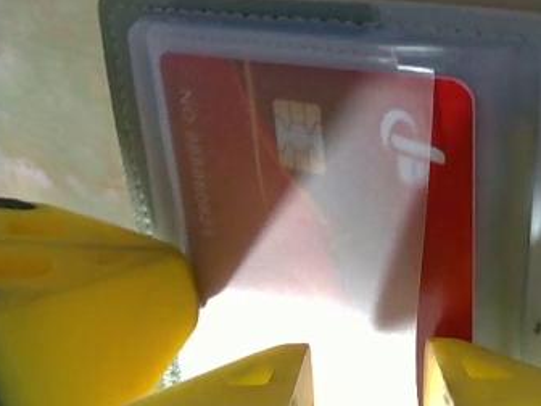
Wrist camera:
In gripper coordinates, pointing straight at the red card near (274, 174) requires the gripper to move up.
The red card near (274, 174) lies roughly 3.3 centimeters from the fingertips.
